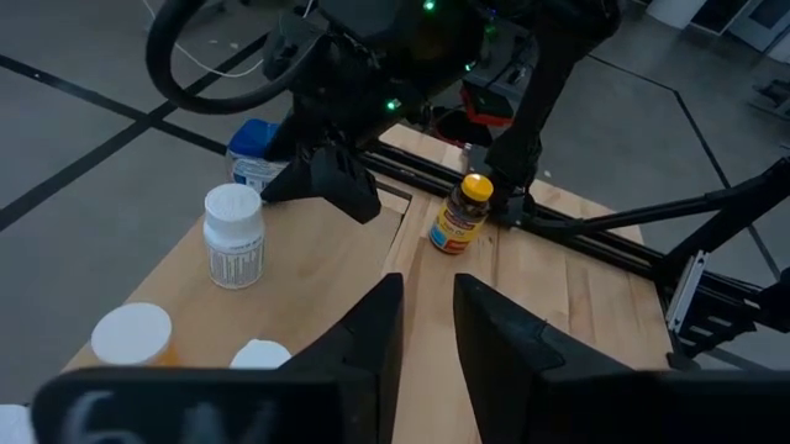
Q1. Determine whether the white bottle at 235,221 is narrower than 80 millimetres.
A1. Yep

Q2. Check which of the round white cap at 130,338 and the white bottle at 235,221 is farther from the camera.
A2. As for the round white cap at 130,338 and the white bottle at 235,221, the farther away is the white bottle.

